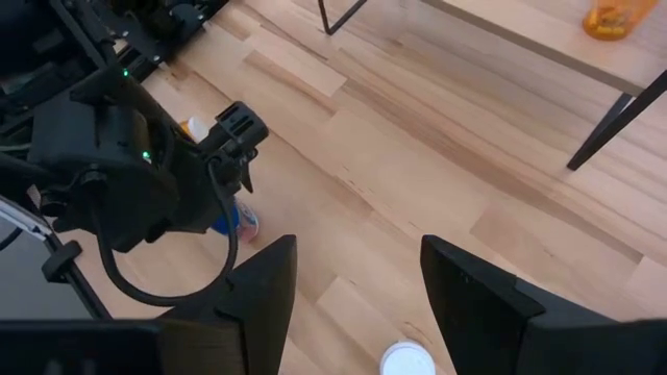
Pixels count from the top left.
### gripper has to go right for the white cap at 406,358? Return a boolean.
True

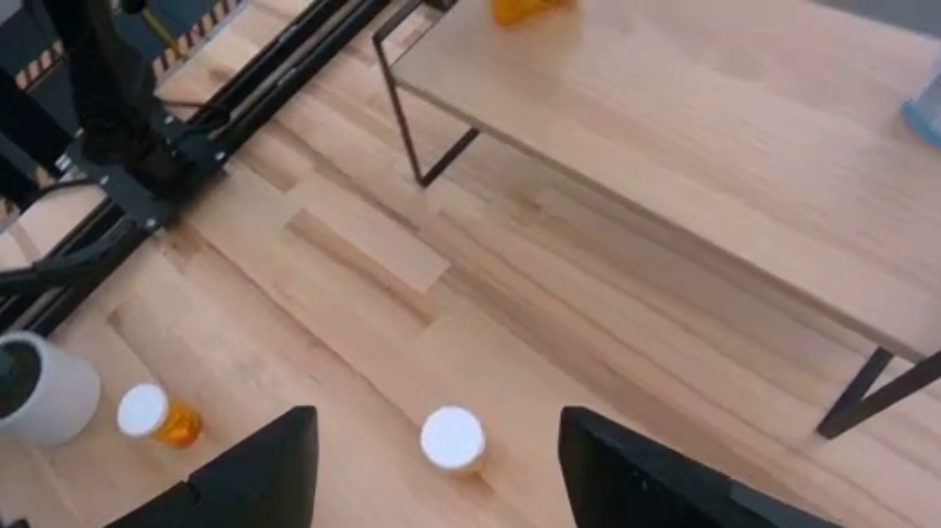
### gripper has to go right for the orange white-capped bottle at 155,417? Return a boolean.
False

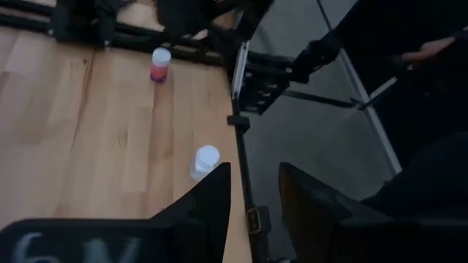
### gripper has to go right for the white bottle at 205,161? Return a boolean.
False

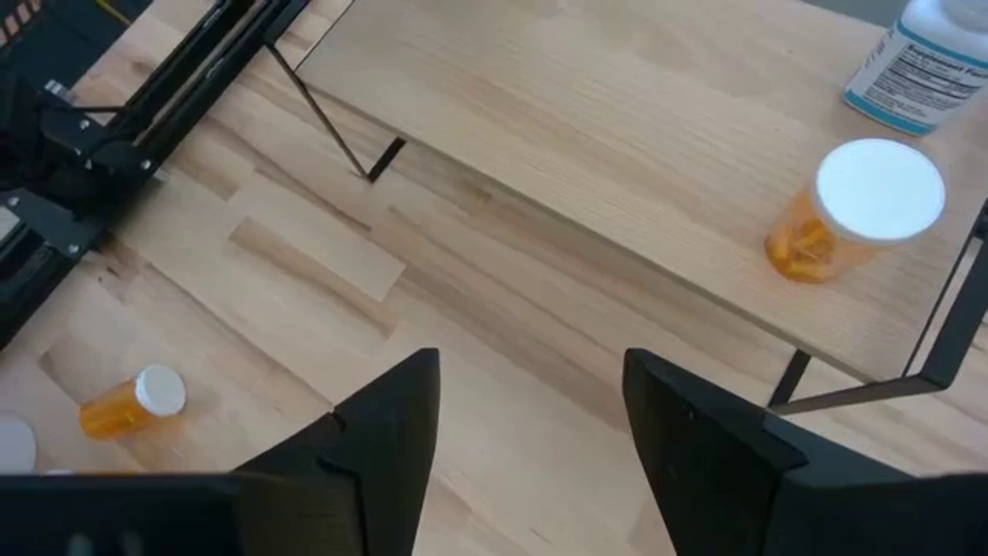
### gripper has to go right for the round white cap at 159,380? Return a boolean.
False

